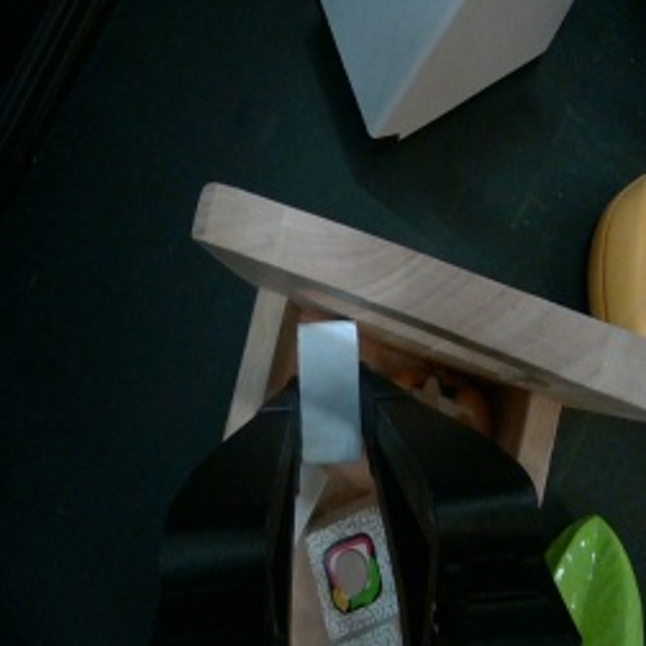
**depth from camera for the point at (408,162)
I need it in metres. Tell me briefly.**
0.214 metres, roughly.

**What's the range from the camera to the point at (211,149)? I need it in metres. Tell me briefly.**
0.225 metres from the camera.

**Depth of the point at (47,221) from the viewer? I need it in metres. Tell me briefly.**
It's 0.233 metres away.

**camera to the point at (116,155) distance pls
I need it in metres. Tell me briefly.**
0.231 metres, roughly.

